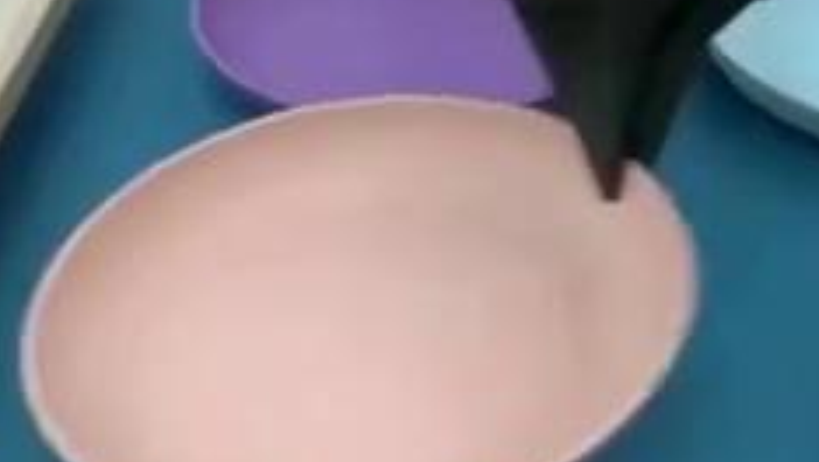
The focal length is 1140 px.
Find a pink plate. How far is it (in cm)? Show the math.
Pixel: (358, 316)
Opposite edges: (47, 439), (666, 197)
Apparent span = sqrt((666 - 47)^2 + (439 - 197)^2) = 665 px
True span ≈ 20.5 cm
Depth = focal length * true span / apparent span = 1140 * 20.5 / 665 = 35.1 cm
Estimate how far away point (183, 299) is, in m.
0.383
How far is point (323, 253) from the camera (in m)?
0.400
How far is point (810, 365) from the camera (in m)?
0.367
